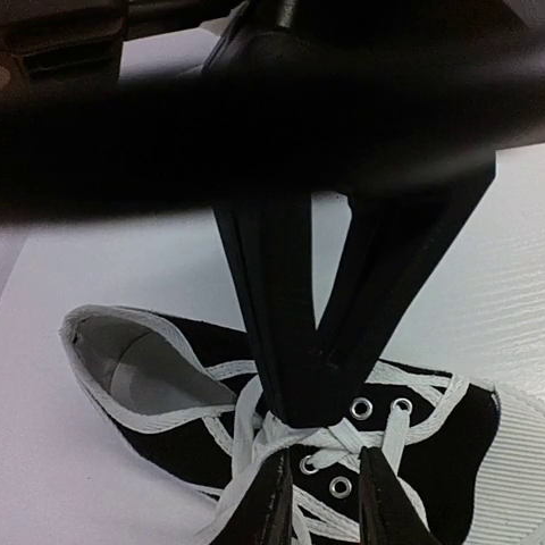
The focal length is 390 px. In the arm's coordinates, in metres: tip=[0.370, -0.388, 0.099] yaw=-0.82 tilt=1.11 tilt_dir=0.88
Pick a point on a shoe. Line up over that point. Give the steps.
Shoe: pixel (486, 460)
Spot straight below the gripper: (358, 482)
Error right in the picture ≈ 0.049 m
Error up in the picture ≈ 0.004 m
Picture right, in the arm's axes = (cos(yaw), sin(yaw)) = (cos(-0.82), sin(-0.82)) = (0.682, -0.731)
Picture up, in the arm's axes = (-sin(yaw), cos(yaw)) = (0.731, 0.682)
Move = error right × picture right + error up × picture up = 0.049 × (0.682, -0.731) + 0.004 × (0.731, 0.682) = (0.036, -0.033) m
Target = tip + move = (0.370, -0.388) + (0.036, -0.033) = (0.406, -0.421) m
Length of the move = √(0.036² + (-0.033)²) = 0.049 m
Lined up to begin with (within 0.02 m)? 0.049 ≥ 0.02, so no
